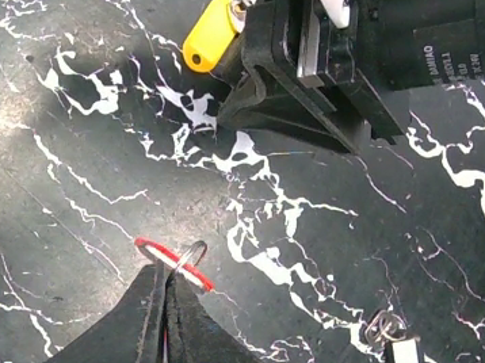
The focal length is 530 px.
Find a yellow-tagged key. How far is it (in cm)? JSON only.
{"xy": [214, 30], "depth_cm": 29.7}
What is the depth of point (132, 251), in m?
0.282
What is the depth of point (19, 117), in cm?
26.3
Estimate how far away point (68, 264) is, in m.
0.271
